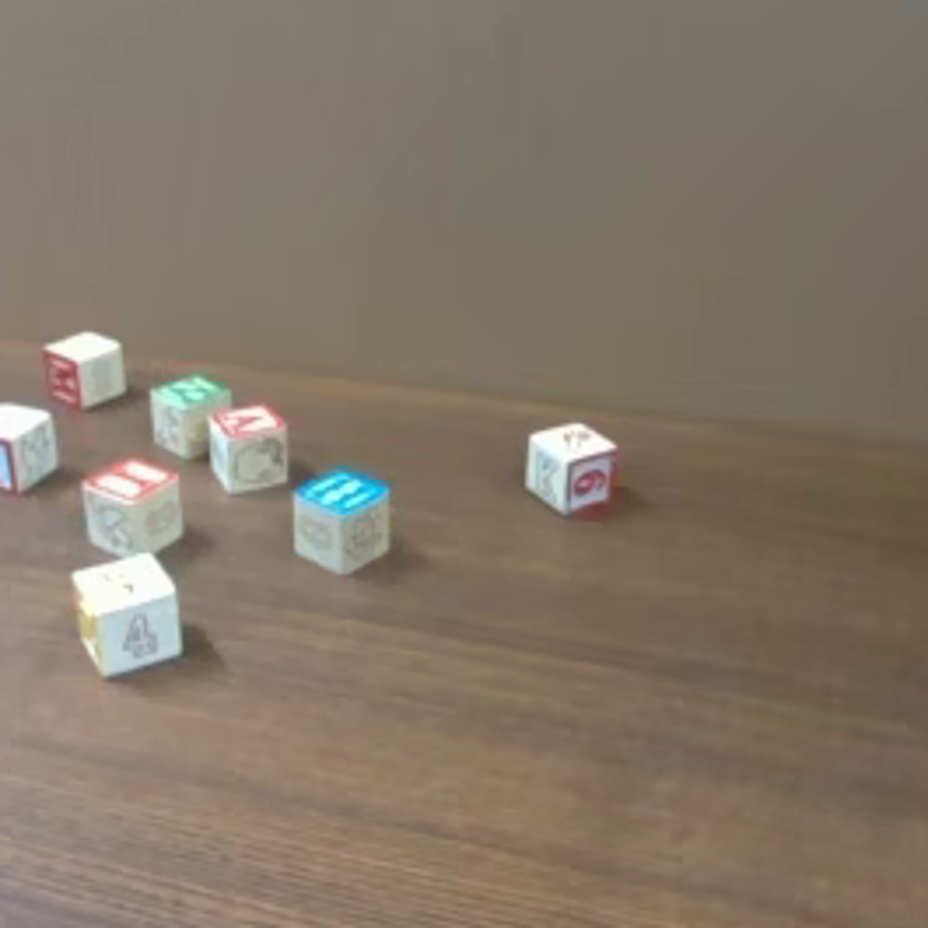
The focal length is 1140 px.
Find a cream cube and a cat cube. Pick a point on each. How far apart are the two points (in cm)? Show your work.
Cream cube: pixel (572, 453), depth ≈ 51.8 cm
Cat cube: pixel (12, 432), depth ≈ 52.6 cm
Difference in the image plane ≈ 25.9 cm
Depth difference = 52.6 - 51.8 = 0.8 cm
Total distance = √(difference in the image plane² + depth difference²) = √(25.9² + 0.8²) = 25.9 cm
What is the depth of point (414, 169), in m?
0.608
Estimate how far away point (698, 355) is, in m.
0.615
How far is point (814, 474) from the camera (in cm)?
56.8
